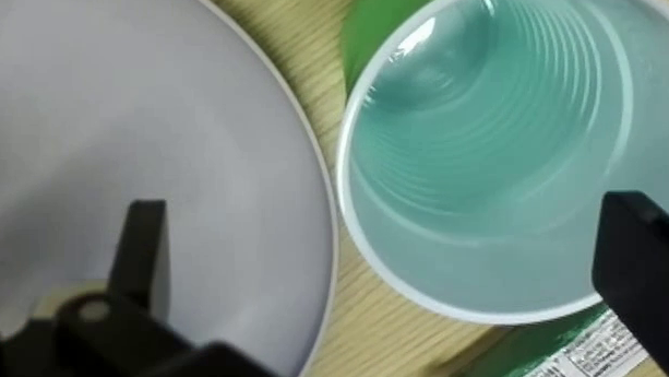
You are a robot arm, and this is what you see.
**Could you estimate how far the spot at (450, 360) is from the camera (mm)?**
approximately 374 millimetres

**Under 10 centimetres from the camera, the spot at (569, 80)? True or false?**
false

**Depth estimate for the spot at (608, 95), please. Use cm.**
approximately 24.0 centimetres

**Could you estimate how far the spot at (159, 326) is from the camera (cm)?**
approximately 11.1 centimetres

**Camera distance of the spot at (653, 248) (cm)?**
approximately 14.7 centimetres

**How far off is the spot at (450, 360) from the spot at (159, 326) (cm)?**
approximately 27.9 centimetres

